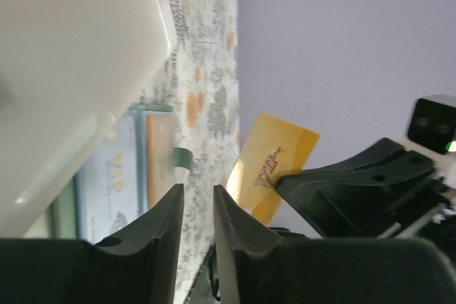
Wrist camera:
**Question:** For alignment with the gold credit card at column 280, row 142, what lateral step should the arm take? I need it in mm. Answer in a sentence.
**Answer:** Centering the tool tip on the gold credit card at column 280, row 142 calls for a sideways translation of 57 mm to the right.

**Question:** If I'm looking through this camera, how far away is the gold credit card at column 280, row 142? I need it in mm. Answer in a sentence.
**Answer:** From the look of it, the gold credit card at column 280, row 142 is 190 mm from the camera.

